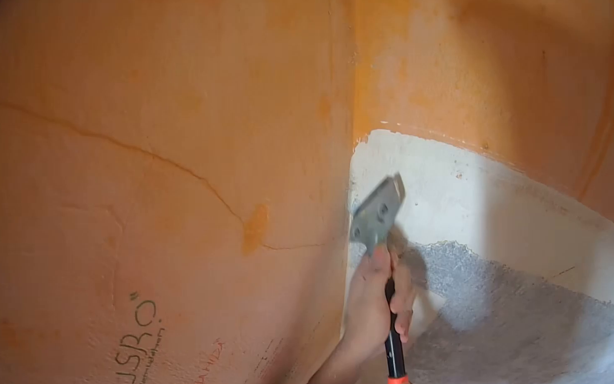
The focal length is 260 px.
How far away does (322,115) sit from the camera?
190mm

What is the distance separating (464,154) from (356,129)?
0.107 metres

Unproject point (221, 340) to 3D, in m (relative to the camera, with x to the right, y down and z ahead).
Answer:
(-0.063, 0.104, 0.154)

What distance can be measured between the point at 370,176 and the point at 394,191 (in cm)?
4.0

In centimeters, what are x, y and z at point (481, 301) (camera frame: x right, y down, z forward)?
(25.3, 15.1, 28.2)

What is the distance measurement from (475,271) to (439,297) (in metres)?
0.089

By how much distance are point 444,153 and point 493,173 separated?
5.2 cm

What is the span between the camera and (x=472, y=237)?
0.242 metres

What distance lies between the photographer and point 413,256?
0.309 meters

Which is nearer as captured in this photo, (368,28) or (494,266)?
(368,28)

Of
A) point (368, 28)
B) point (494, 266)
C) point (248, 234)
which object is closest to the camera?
point (248, 234)

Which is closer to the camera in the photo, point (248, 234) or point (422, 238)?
point (248, 234)

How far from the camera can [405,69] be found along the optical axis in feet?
0.609

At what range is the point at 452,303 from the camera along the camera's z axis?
319 millimetres

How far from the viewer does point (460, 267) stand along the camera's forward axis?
0.274 metres

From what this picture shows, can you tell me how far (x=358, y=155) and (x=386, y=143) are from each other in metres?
0.035

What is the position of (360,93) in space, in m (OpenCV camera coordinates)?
(0.047, -0.092, 0.221)

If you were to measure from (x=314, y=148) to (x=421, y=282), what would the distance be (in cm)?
26.2

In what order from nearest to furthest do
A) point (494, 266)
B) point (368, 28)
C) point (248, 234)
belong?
1. point (248, 234)
2. point (368, 28)
3. point (494, 266)

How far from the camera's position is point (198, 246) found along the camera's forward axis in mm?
117

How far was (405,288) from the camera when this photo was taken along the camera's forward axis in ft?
0.790

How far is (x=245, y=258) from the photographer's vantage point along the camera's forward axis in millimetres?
159

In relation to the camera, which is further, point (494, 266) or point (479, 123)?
point (494, 266)
